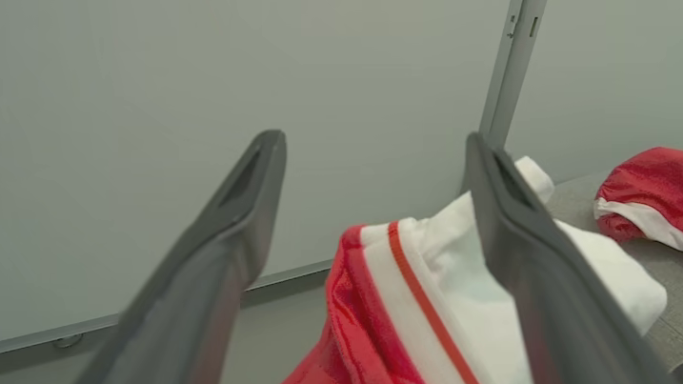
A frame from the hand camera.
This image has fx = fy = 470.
measured depth of the spot at pixel (131, 11): 47.2 centimetres
nearer of the spot at pixel (197, 63) and the spot at pixel (2, 3): the spot at pixel (2, 3)
far object the spot at pixel (523, 78) vs the spot at pixel (199, 47): the spot at pixel (523, 78)
depth at the spot at pixel (121, 188): 58.0 centimetres
measured depth of the spot at pixel (74, 344): 72.2 centimetres
